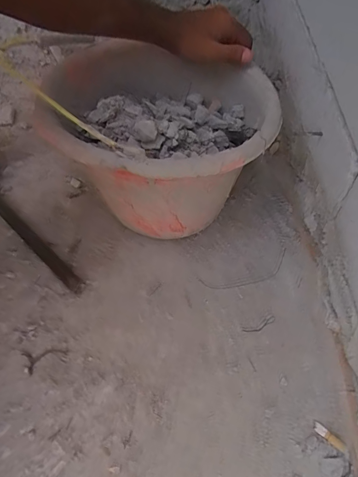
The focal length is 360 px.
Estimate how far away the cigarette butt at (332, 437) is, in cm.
42.7
